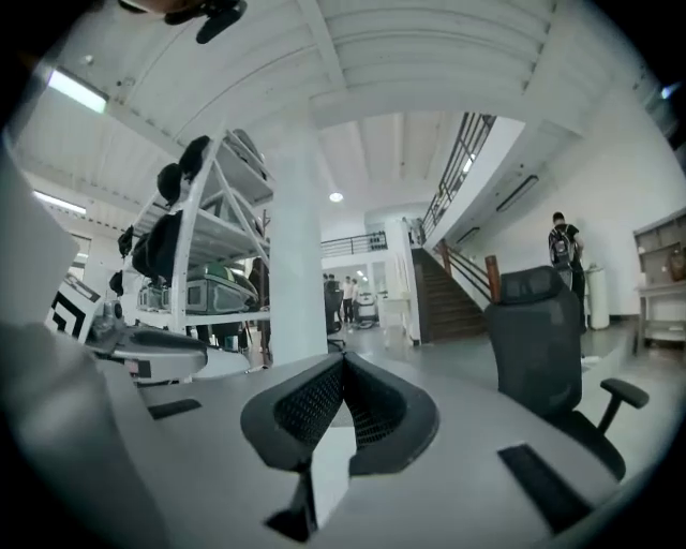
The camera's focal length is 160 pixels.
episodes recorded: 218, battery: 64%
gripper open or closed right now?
Tips together, looks closed
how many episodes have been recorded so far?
218 episodes
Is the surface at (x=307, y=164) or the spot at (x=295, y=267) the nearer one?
The spot at (x=295, y=267)
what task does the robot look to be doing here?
Possibly handling a white, paper-like piece
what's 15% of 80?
15% of 80 is 12.
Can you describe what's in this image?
A fisheye view over a grey tabletop in a bright, high-ceilinged workspace, with black gripper fingers in front, metal shelving on the left, a staircase behind, and an office chair and a person with a backpack on the right.
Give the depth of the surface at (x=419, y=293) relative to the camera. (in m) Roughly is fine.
2.48 meters
